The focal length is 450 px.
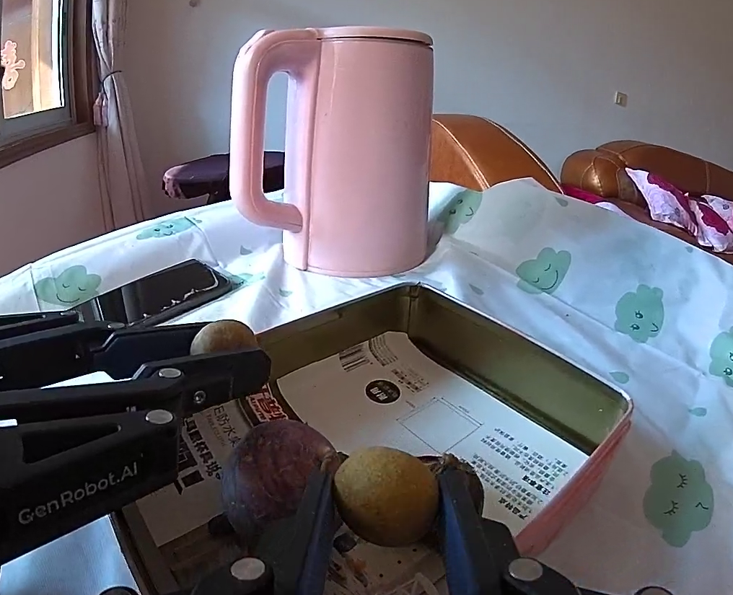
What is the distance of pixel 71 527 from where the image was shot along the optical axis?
2.80 inches

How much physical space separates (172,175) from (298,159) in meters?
1.593

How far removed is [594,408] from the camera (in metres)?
0.187

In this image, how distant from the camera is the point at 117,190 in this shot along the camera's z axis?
1.793 metres

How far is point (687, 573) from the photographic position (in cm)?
12.5

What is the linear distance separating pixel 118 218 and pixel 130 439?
213.1 centimetres

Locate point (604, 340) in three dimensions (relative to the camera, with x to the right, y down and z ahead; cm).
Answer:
(18.0, 2.7, 30.0)

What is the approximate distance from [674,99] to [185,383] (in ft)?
11.273

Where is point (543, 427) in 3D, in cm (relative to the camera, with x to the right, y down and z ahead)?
(9.4, 6.6, 21.3)

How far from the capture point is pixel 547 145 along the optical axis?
2.445 meters

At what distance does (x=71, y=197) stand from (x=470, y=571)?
6.467 ft

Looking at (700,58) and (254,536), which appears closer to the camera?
(254,536)

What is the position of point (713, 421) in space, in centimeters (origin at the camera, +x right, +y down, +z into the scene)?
(22.6, 7.0, 21.4)

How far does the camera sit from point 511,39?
6.994 feet

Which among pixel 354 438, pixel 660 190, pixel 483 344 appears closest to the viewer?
pixel 354 438

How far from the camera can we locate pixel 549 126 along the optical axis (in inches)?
94.12

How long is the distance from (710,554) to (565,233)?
12.14 inches

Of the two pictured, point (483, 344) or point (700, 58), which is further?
point (700, 58)

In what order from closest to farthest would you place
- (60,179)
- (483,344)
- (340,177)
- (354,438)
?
(354,438)
(483,344)
(340,177)
(60,179)

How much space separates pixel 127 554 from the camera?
102 mm

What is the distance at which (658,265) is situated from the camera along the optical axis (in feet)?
1.110

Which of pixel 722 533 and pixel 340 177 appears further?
pixel 340 177

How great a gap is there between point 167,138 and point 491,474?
2399 millimetres
